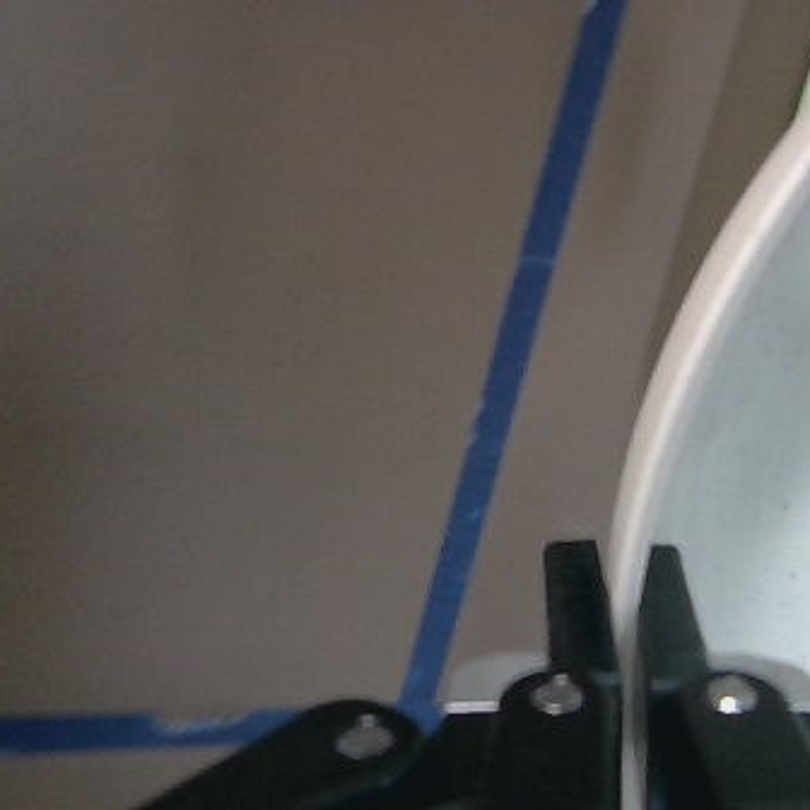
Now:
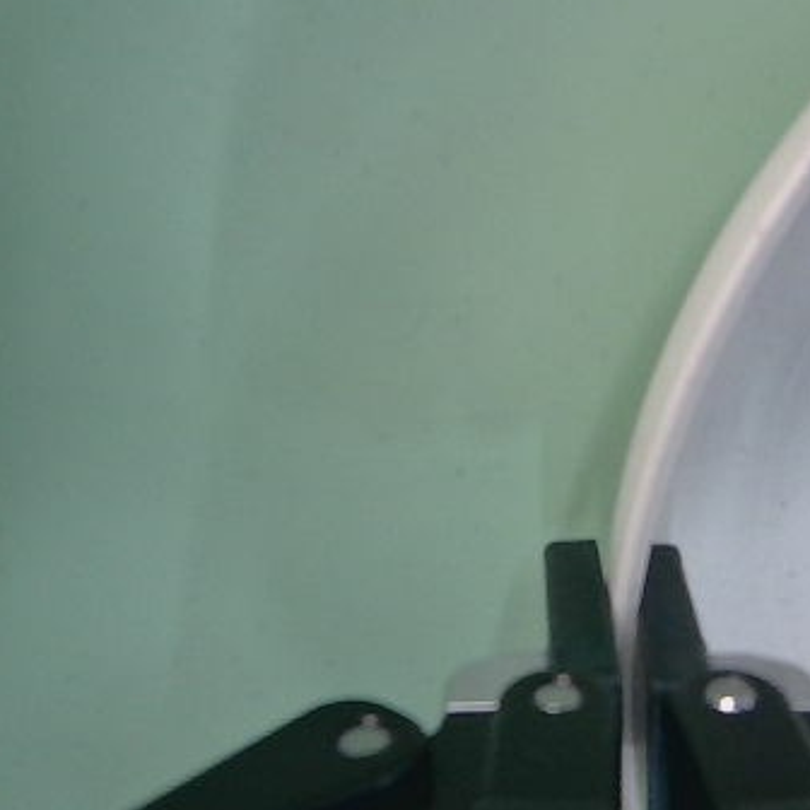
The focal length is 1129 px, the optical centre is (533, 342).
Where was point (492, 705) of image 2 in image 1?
on the gripper
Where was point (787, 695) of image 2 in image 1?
on the gripper
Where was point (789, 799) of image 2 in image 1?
on the gripper
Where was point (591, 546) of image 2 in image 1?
on the gripper
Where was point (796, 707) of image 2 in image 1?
on the gripper
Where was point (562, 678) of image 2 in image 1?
on the gripper
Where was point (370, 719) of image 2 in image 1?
on the gripper
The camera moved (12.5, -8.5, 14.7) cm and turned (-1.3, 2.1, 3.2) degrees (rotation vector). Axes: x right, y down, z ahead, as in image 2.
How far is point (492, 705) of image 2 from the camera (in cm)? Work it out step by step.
In image 1: it moves with the camera, so can't triangulate
Depth: about 11.4 cm
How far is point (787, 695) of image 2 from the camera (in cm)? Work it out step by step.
In image 1: it moves with the camera, so can't triangulate
Depth: about 11.2 cm
